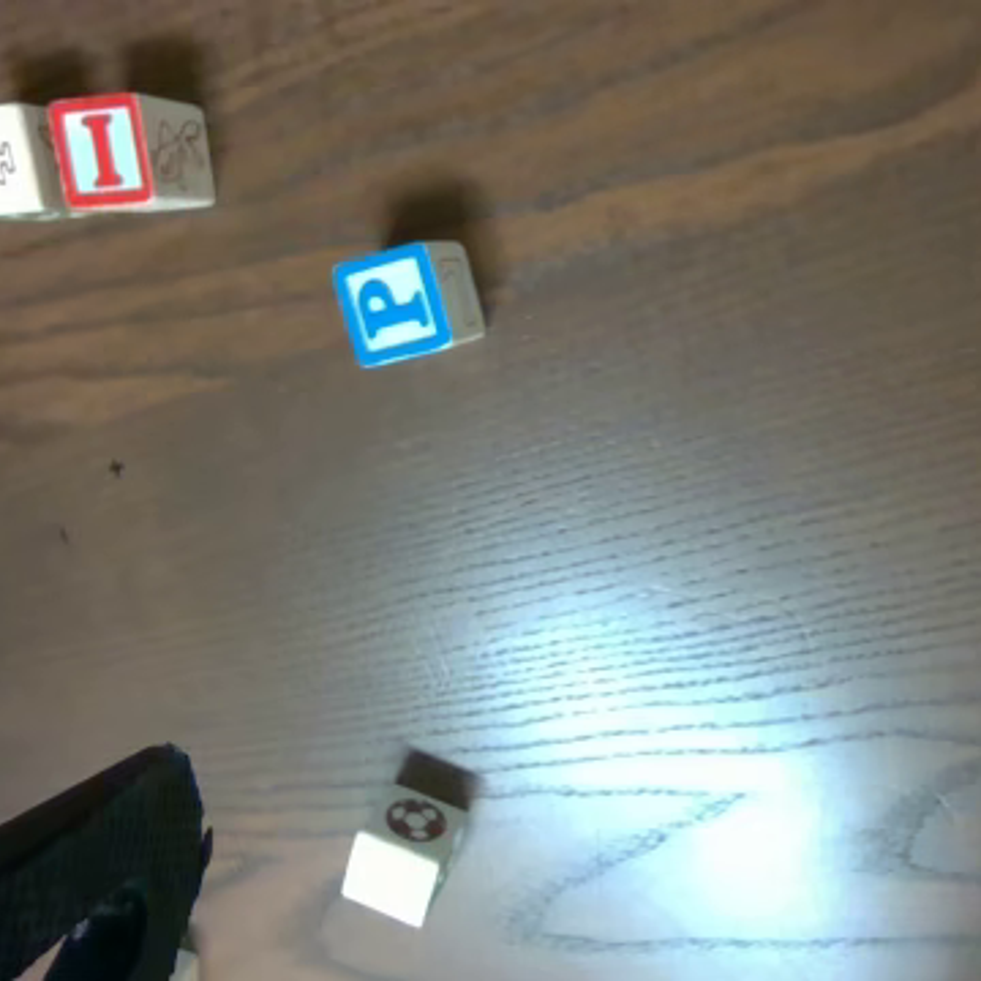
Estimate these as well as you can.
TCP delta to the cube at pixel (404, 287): Left by 6.0 cm, up by 2.0 cm and forward by 17.3 cm
